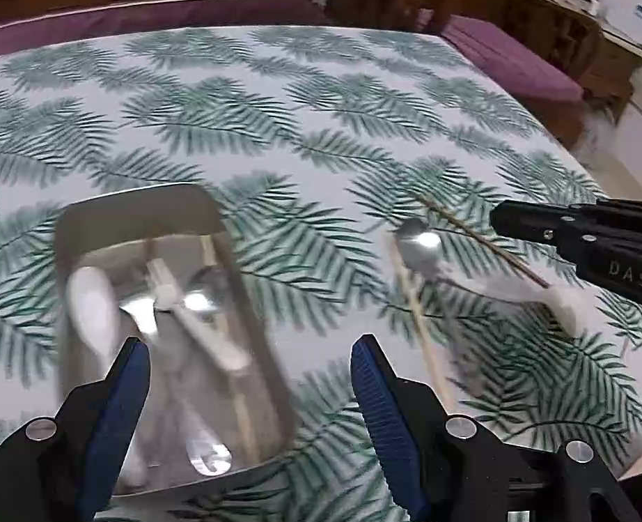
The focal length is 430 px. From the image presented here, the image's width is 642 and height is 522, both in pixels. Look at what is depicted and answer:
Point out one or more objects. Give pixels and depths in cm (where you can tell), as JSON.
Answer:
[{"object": "white spoon", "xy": [95, 307], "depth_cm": 26.3}, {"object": "metal tray", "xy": [142, 213], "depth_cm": 30.6}, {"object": "purple cushion", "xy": [86, 32]}, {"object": "metal spoon", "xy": [420, 244], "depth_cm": 35.8}]

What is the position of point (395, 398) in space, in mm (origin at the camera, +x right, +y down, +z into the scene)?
(19, 34, 101)

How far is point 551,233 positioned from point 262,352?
193 mm

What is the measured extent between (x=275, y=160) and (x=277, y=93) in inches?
5.82

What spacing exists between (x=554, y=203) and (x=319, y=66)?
385 mm

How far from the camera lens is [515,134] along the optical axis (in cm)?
57.8

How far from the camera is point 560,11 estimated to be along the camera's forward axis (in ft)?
3.789

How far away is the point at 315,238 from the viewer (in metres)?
0.369

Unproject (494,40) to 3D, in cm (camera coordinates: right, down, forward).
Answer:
(60.3, -70.7, 120.7)

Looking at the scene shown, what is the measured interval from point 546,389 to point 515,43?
1.377 m

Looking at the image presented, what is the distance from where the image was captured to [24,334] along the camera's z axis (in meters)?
0.254

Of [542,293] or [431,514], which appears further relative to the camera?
[542,293]

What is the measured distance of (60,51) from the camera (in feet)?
1.748

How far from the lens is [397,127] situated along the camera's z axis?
1.696 ft

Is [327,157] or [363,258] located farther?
[327,157]

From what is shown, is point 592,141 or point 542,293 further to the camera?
point 592,141

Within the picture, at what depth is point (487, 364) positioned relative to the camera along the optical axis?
12.52 inches

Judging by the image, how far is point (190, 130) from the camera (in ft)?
1.443
